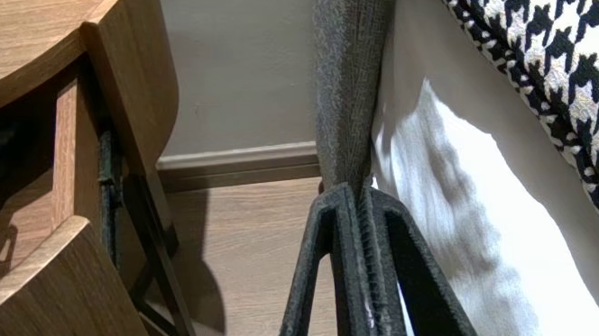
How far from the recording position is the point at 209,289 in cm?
92.8

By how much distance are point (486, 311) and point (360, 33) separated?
28.5 centimetres

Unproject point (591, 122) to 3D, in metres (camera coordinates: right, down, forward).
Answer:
(0.114, -0.017, 0.229)

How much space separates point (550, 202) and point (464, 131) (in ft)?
0.250

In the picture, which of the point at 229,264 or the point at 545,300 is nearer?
the point at 545,300

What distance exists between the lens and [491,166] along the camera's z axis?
314 millimetres

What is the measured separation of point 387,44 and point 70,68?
258 millimetres

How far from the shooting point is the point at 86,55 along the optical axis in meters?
0.424

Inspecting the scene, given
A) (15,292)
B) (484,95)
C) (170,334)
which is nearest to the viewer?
(15,292)

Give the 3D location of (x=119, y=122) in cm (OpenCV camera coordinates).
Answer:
(-13.8, -3.5, 45.0)

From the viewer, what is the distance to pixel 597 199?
0.743 ft

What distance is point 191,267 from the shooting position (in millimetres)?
958

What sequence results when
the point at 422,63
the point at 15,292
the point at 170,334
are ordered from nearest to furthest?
the point at 15,292 → the point at 422,63 → the point at 170,334

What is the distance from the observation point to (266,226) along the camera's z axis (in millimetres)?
1015

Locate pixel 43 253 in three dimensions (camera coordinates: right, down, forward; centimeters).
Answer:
(-11.8, 3.9, 26.2)

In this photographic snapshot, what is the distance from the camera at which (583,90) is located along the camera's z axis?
232mm

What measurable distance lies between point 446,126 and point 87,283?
22.9 centimetres

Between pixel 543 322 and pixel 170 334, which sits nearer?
pixel 543 322

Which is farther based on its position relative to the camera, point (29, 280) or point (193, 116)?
point (193, 116)

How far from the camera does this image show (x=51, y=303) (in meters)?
0.266

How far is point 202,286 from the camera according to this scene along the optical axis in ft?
3.055

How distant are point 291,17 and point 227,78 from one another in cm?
14.4

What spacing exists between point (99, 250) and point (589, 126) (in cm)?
23.1
